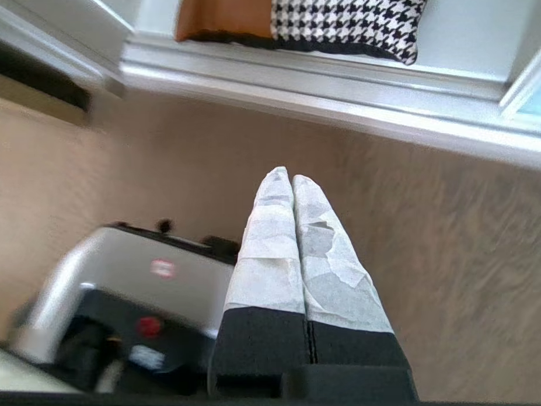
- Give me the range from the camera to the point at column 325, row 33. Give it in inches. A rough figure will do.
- 23 inches.
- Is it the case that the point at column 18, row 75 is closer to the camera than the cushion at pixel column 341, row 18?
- No.
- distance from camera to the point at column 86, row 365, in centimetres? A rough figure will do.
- 59 centimetres.
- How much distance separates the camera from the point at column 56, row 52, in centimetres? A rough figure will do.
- 72 centimetres.
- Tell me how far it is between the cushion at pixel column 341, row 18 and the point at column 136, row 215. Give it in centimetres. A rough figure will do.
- 59 centimetres.
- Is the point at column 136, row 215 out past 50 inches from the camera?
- No.
